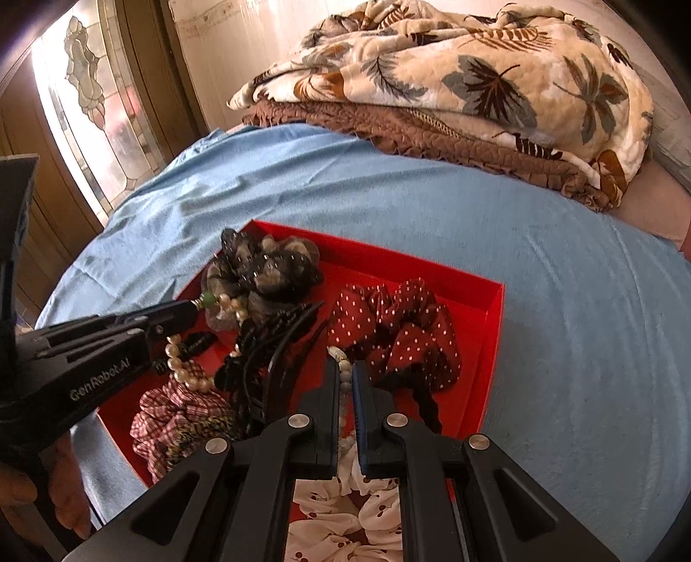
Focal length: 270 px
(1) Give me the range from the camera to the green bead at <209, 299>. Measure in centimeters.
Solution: 18.1 centimeters
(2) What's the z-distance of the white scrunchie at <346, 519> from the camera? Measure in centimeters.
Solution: 9.8 centimeters
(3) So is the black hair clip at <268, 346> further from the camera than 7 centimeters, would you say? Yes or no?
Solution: yes
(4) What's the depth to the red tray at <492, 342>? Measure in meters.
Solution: 0.150 meters
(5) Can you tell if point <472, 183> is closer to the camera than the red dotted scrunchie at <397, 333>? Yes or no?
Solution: no
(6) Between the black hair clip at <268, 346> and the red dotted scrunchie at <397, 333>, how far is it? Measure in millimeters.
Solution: 80 millimeters
